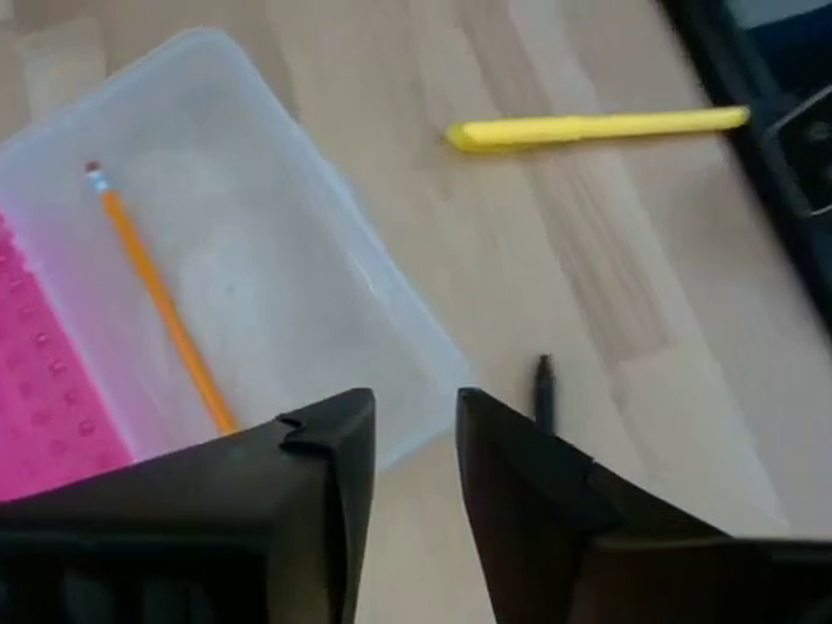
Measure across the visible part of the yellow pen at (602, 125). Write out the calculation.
Actual span ≈ 13.9 cm
Edge pixels: (448, 139), (748, 113)
Span in pixels = sqrt((748 - 448)^2 + (139 - 113)^2) = 301 px
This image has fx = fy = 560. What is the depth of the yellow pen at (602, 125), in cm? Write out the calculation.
Depth = focal length * actual span / span in pixels = 560 * 13.9 / 301 = 25.9 cm
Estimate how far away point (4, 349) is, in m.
0.276
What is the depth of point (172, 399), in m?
0.262
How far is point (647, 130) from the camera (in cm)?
26.1
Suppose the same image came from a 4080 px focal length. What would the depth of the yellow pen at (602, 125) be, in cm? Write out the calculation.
Depth = focal length * actual span / span in pixels = 4080 * 13.9 / 301 = 188.4 cm
